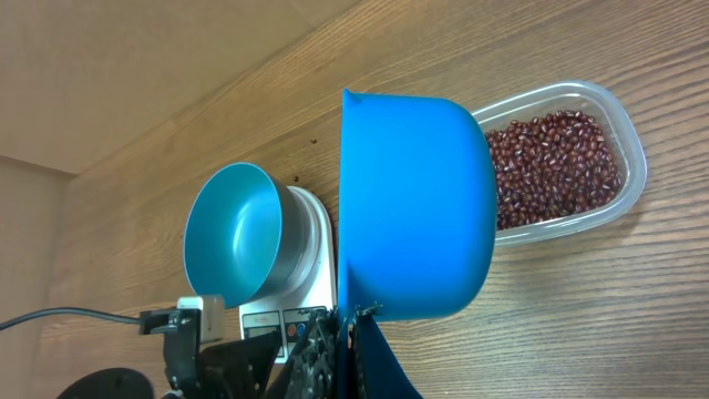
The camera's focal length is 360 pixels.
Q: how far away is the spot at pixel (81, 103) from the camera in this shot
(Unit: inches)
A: 26.5 inches
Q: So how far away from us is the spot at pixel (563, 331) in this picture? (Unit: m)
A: 0.301 metres
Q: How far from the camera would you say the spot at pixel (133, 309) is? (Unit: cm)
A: 65.7 centimetres
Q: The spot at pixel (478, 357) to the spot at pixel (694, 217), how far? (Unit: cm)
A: 20.5 centimetres
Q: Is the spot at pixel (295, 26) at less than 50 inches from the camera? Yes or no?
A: yes
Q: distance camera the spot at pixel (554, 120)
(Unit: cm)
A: 30.1 centimetres
